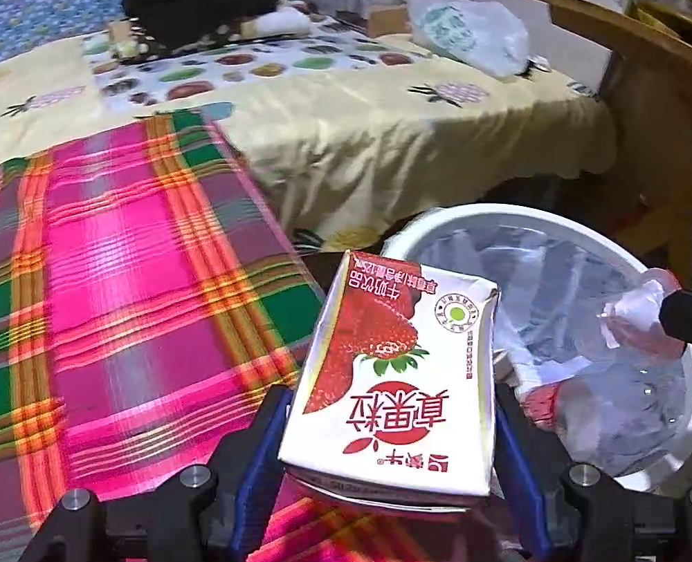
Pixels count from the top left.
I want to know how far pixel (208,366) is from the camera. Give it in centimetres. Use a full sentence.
Pixel (208,366) has a depth from the camera of 20.6cm.

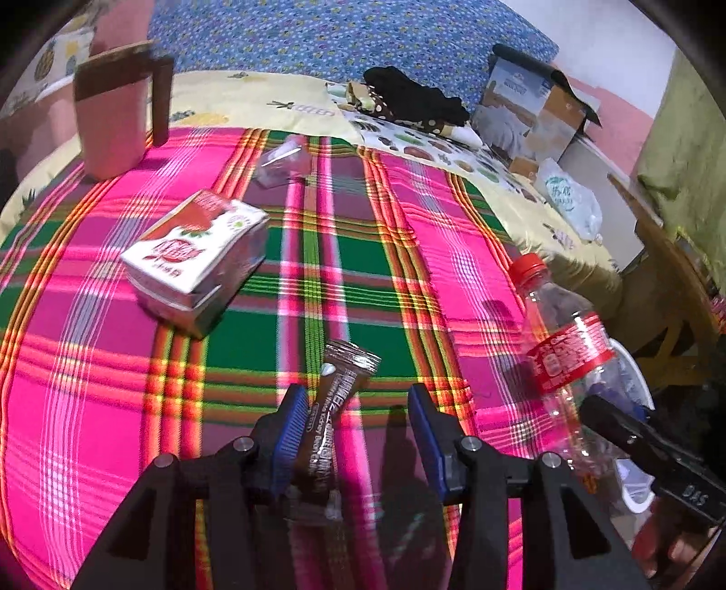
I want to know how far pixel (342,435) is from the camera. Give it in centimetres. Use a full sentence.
Pixel (342,435) has a depth from the camera of 12.2cm.

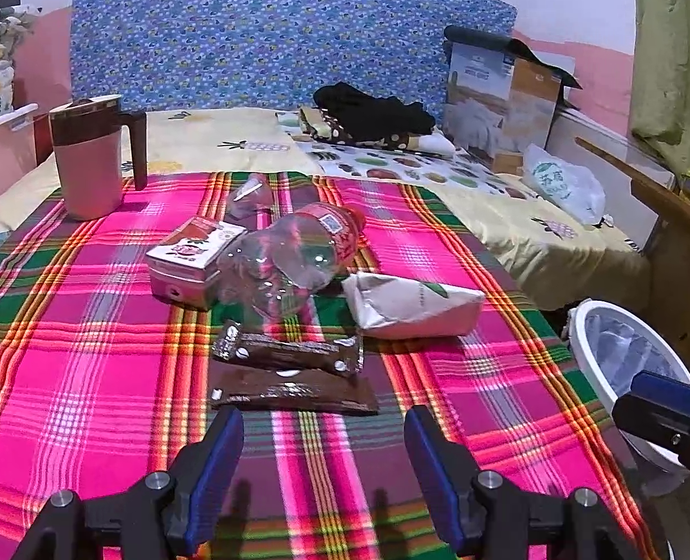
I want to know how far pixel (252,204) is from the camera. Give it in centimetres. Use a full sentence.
Pixel (252,204) has a depth from the camera of 36.1cm.

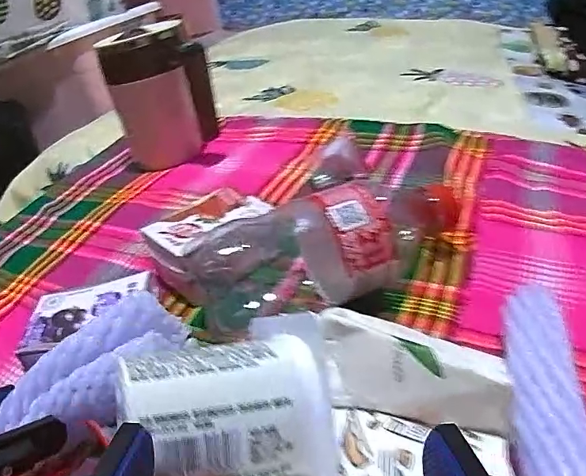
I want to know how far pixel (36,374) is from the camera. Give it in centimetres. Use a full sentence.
Pixel (36,374) has a depth from the camera of 18.9cm.

